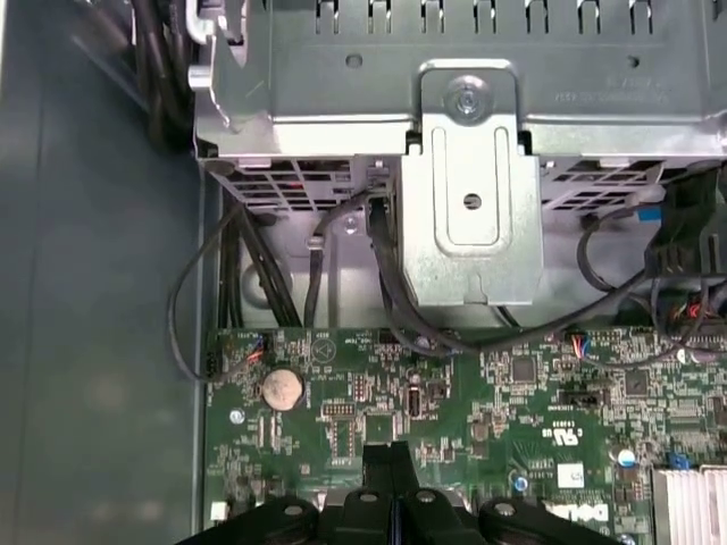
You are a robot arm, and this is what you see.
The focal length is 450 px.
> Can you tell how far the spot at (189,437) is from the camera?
0.215 m.
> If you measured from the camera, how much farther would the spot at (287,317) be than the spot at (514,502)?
0.135 m.
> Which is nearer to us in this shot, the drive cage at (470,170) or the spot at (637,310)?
The drive cage at (470,170).
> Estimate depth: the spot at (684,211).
0.175 m.
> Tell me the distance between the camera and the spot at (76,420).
0.132 m.
